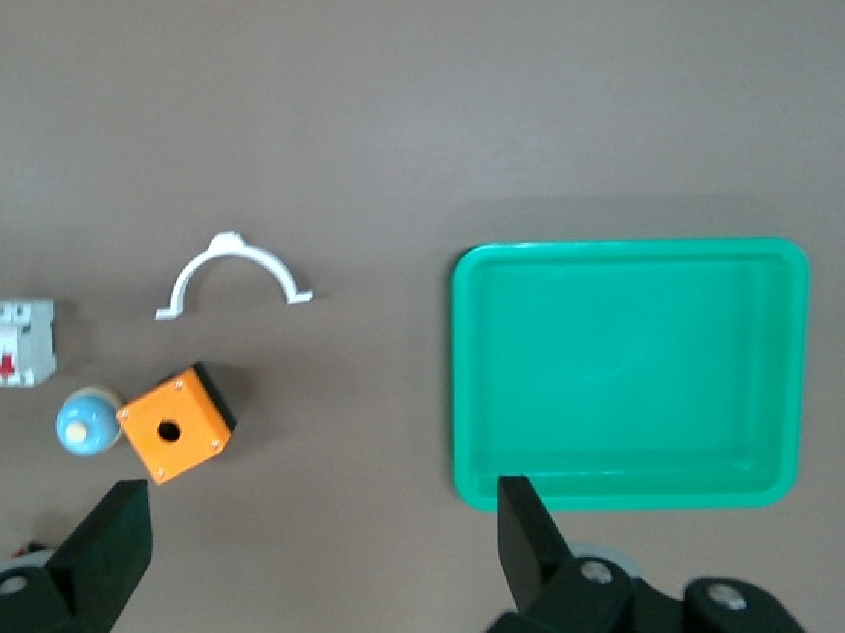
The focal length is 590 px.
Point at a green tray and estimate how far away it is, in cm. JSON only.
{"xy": [628, 370], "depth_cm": 58.3}
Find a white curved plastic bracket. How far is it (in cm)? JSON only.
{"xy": [228, 243], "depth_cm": 56.4}
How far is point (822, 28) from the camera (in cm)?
54.3
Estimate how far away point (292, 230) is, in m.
0.575
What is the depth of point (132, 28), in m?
0.556
